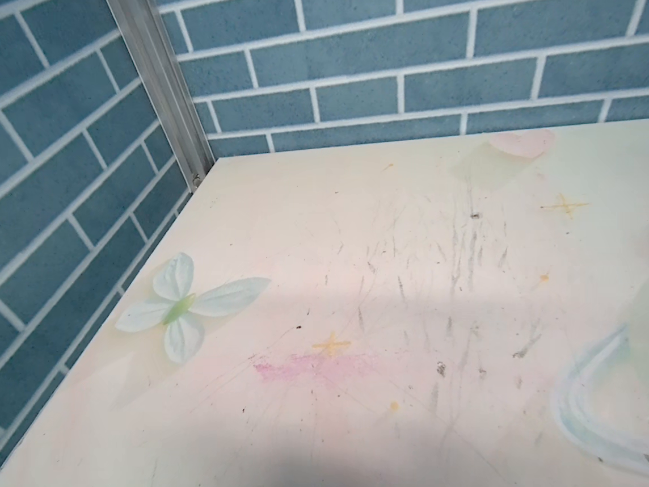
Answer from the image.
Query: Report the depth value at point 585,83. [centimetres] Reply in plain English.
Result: Depth: 37.6 cm.
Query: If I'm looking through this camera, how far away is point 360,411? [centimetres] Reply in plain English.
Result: Maybe 19.2 cm.
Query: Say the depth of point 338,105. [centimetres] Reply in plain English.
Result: It's 42.8 cm away.
